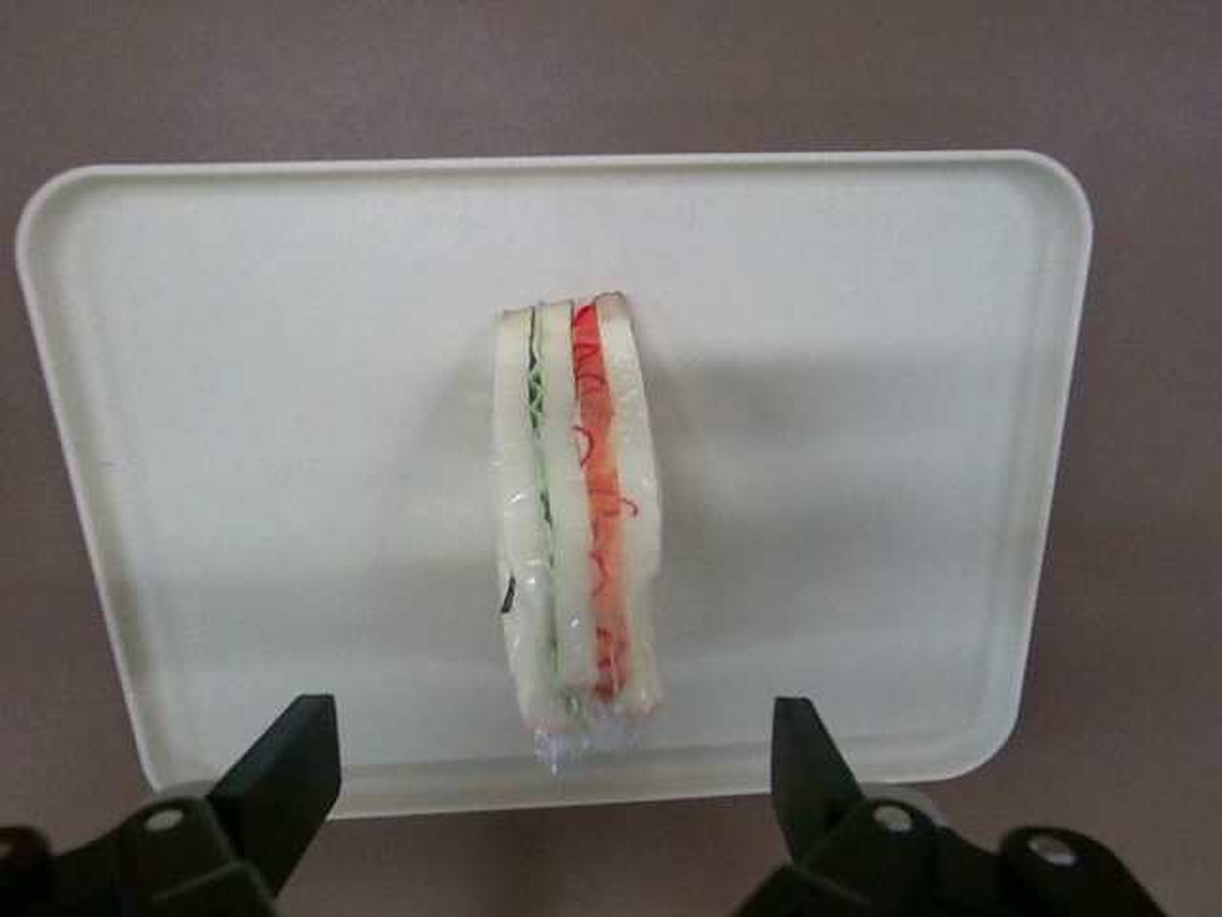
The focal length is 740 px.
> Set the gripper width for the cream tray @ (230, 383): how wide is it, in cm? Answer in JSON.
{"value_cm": 26.8}
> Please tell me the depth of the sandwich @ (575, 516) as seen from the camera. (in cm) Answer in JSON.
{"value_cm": 22.3}
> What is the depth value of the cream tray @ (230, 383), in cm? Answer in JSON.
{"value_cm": 27.1}
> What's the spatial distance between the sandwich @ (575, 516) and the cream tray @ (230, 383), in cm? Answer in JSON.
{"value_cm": 14.6}
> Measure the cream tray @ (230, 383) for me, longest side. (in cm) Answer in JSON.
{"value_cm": 38.1}
